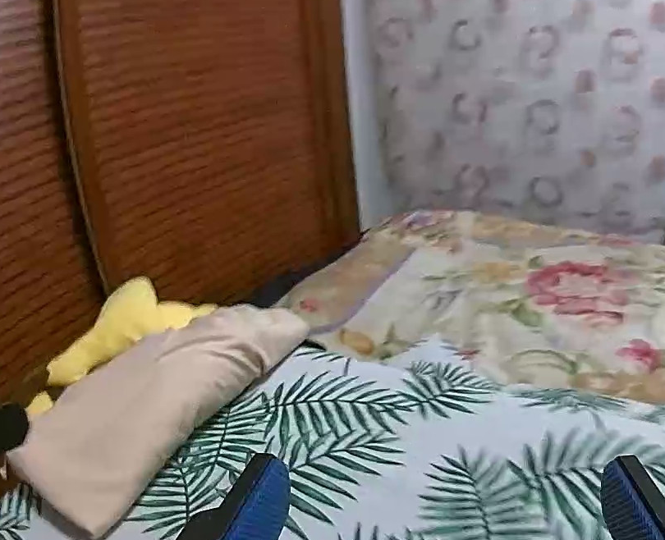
### how far away is the folded beige garment at (162, 404) from the camera in this shot
I need it in inches.
14

### How far from the camera would you say the surface at (480, 43) is (inches)?
74

### depth from camera for the yellow plush toy at (121, 330)
I need it in inches.
26

### camera to the surface at (623, 208) distance pls
I need it in inches.
71

### Is the surface at (209, 298) less than 25 in away from where the picture was taken? Answer yes or no.
No.

### From where the camera stands, is the surface at (452, 217) or the surface at (267, 212) closer?
surface at (267, 212)

### Please report the distance between the lens and the surface at (72, 73). I need it in inches.
29

